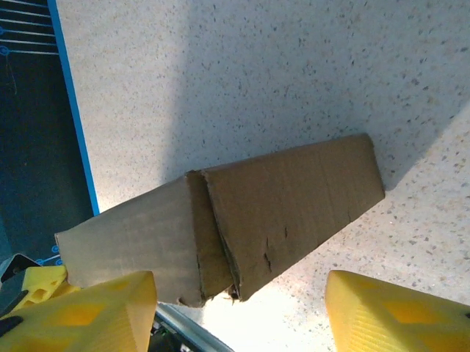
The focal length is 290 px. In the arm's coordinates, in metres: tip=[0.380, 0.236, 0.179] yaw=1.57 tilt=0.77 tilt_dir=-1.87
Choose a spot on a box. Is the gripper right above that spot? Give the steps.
Box: at (236, 223)
Spot straight below the gripper: (393, 182)
Gap right in the picture ≈ -0.017 m
Gap up in the picture ≈ 0.012 m, ignoring height (the point only appears below the landing spot because of the viewpoint)
Picture right, in the arm's axes = (cos(yaw), sin(yaw)) = (cos(1.57), sin(1.57)) = (0.001, 1.000)
Picture up, in the arm's axes = (-sin(yaw), cos(yaw)) = (-1.000, 0.001)
Move = gap right · picture right + gap up · picture up = -0.017 · (0.001, 1.000) + 0.012 · (-1.000, 0.001) = (-0.012, -0.017) m
Target = tip + move = (0.380, 0.236) + (-0.012, -0.017) = (0.368, 0.219) m
Length of the move = √((-0.012)² + (-0.017)²) = 0.021 m
Lined up (within 0.02 m)? 0.021 ≥ 0.02, so no
